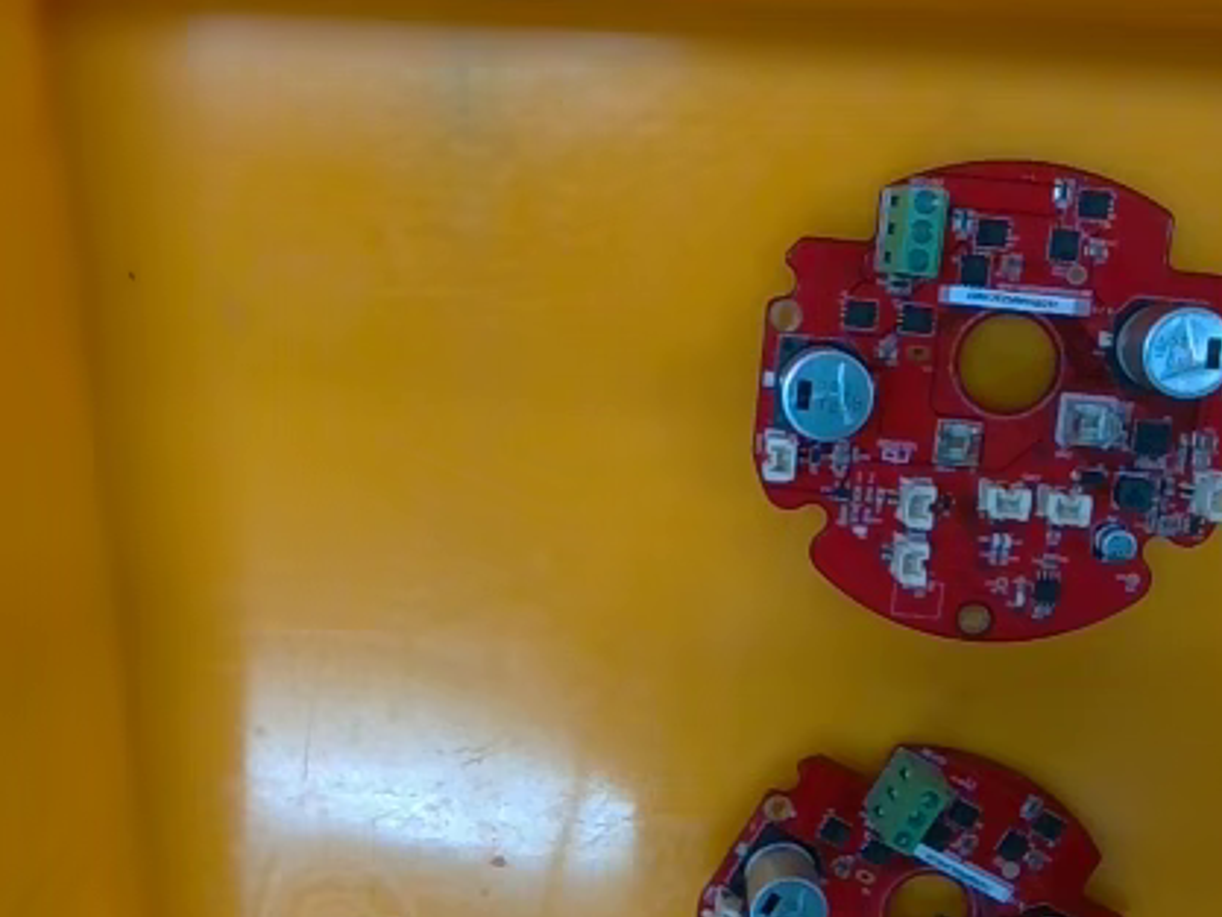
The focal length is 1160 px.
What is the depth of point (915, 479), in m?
0.220
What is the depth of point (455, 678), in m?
0.251
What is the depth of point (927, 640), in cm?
24.2
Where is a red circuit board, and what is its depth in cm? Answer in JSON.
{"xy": [1038, 244], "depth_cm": 21.3}
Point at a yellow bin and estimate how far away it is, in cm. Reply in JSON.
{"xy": [423, 62], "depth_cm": 21.4}
